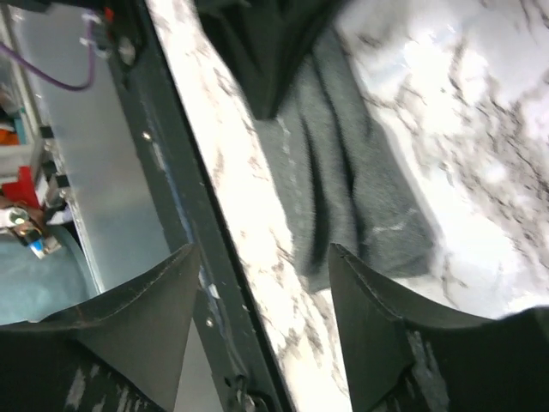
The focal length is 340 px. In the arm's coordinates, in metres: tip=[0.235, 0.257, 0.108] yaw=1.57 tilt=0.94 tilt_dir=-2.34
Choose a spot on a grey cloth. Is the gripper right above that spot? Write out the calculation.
Grey cloth: pixel (346, 195)
Where the gripper would land: (363, 212)
Error right in the image: about -0.011 m
Error up in the image: about 0.009 m
Image right, in the arm's axes = (cos(yaw), sin(yaw)) = (cos(1.57), sin(1.57)) = (0.001, 1.000)
Image up, in the arm's axes = (-sin(yaw), cos(yaw)) = (-1.000, 0.001)
Move = error right * image right + error up * image up = -0.011 * (0.001, 1.000) + 0.009 * (-1.000, 0.001) = (-0.009, -0.011) m
Target = tip + move = (0.235, 0.257) + (-0.009, -0.011) = (0.226, 0.246) m
Length of the move = sqrt((-0.009)^2 + (-0.011)^2) = 0.014 m
Lined up (within 0.02 m)? 0.014 < 0.02, so yes
